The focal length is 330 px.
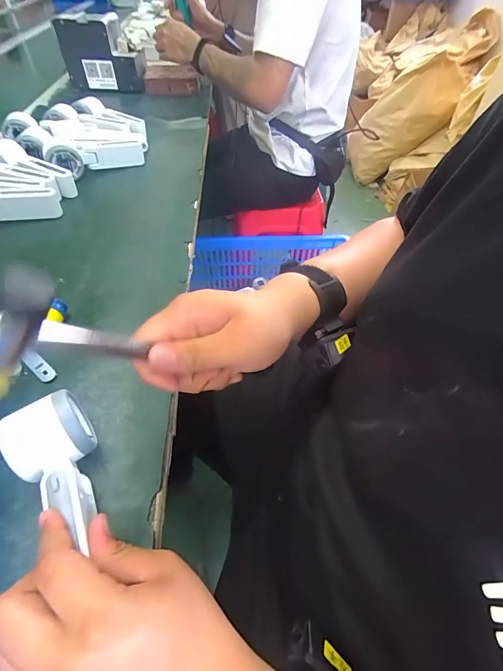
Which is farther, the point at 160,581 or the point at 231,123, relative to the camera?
the point at 231,123

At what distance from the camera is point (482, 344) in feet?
0.64

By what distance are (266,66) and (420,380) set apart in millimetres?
792

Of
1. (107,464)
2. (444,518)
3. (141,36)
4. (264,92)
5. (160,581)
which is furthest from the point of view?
(141,36)

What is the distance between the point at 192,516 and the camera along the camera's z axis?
87.7cm

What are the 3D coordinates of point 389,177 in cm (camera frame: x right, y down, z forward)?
(78.5, -90.0, 189.5)

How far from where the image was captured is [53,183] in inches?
20.80

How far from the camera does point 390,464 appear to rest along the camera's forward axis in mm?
225

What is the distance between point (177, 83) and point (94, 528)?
1.04 meters

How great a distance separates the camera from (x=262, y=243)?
106.7 cm

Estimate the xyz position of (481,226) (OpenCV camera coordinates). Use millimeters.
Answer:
(144, -69, 209)

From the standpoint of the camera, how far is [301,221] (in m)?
1.09

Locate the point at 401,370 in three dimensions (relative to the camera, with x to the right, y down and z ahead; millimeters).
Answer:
(109, 25, 241)

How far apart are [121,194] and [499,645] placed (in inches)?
26.92

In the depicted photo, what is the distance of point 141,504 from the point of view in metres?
0.27

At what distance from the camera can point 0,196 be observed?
47.8 centimetres

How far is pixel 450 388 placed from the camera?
20.8cm

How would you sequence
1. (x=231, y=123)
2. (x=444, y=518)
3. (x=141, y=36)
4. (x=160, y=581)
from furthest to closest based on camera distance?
(x=231, y=123)
(x=141, y=36)
(x=160, y=581)
(x=444, y=518)

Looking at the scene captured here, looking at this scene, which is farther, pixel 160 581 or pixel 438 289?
pixel 438 289

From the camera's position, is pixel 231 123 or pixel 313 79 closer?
pixel 313 79

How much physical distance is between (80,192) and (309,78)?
0.65 m

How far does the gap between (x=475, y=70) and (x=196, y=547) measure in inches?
110.48

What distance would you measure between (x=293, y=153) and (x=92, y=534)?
97.8cm
